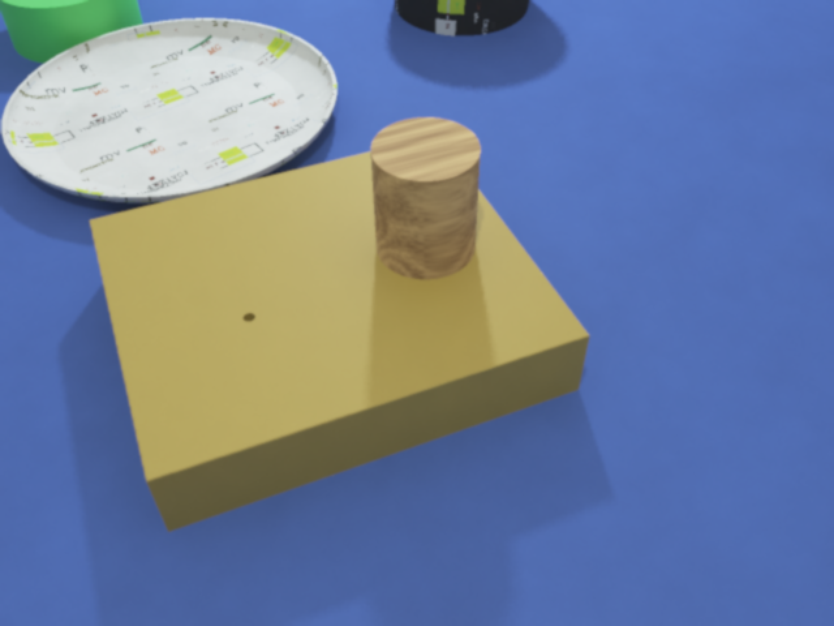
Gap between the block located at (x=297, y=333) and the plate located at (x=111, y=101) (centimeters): 3 cm
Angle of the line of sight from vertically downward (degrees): 44°
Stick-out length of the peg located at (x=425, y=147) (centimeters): 6 cm
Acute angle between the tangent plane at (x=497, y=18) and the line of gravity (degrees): 5°
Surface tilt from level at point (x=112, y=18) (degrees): 90°
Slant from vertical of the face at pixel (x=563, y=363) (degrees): 0°
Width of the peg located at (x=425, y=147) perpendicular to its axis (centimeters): 5 cm
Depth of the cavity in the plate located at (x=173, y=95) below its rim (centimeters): 2 cm
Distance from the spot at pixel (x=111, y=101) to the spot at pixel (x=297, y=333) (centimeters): 33 cm
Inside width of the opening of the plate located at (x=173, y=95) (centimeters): 23 cm
